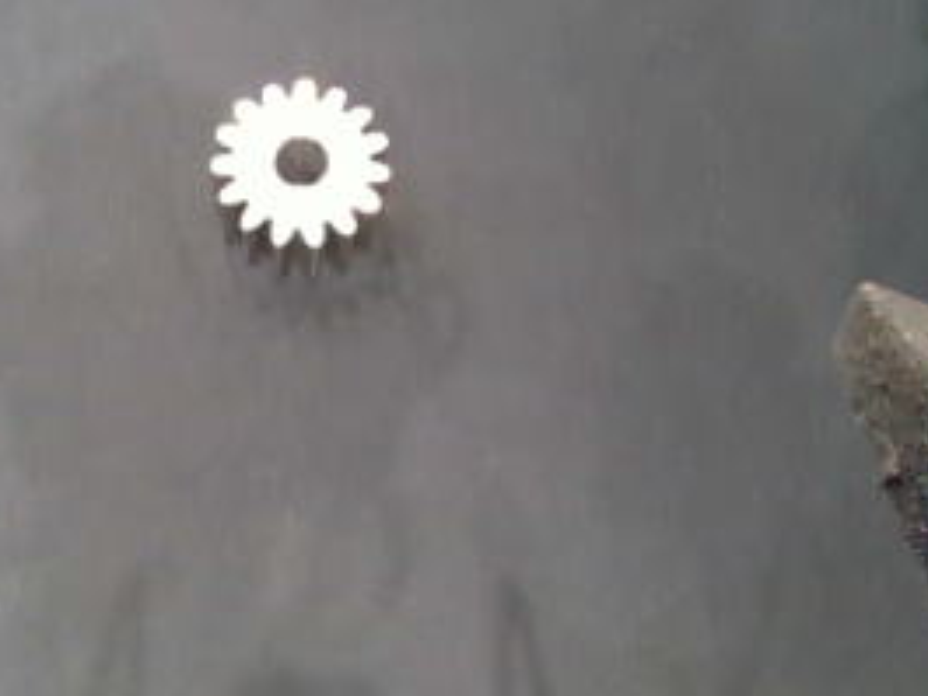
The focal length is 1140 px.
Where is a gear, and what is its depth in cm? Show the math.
Location: (299, 169)
Opposite edges: (223, 182), (387, 164)
Span in pixels = sqrt((387 - 223)**2 + (182 - 164)**2) = 165 px
Actual span ~ 4.6 cm
Depth = focal length * actual span / span in pixels = 1140 * 4.6 / 165 = 31.8 cm
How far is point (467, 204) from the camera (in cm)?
35.2
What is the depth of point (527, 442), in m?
0.334
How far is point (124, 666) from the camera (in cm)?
31.5
